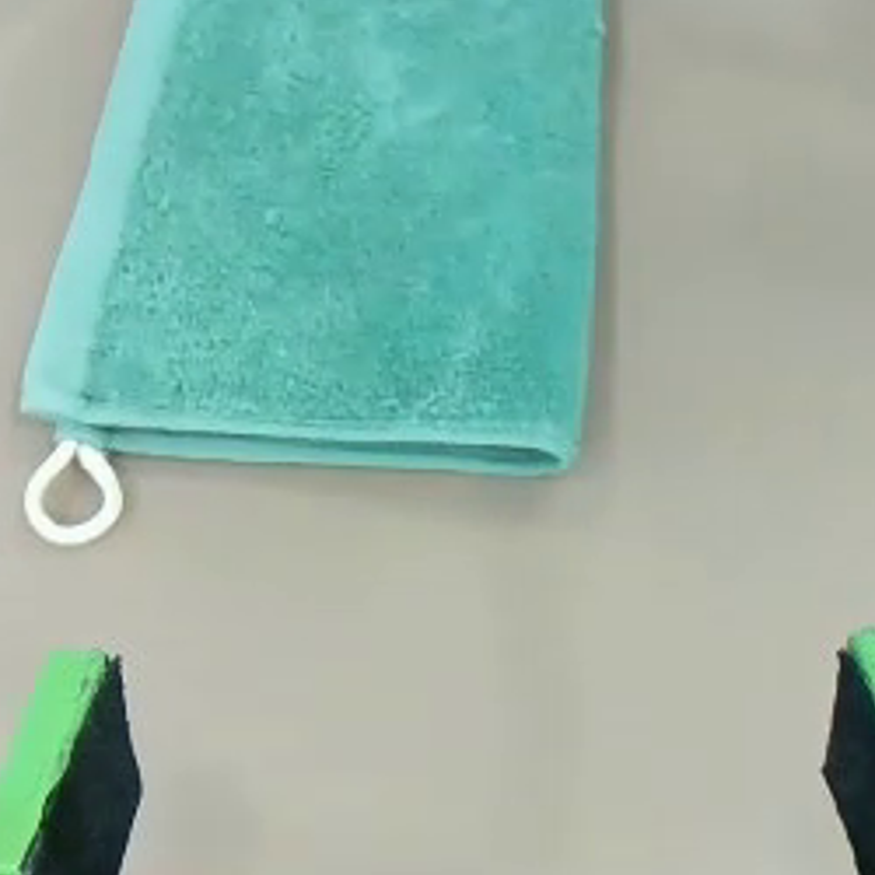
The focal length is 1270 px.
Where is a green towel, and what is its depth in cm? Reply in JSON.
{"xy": [330, 239], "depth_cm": 40.6}
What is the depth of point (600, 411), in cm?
39.1
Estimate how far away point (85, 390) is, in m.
0.380
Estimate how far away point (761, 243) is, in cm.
42.3
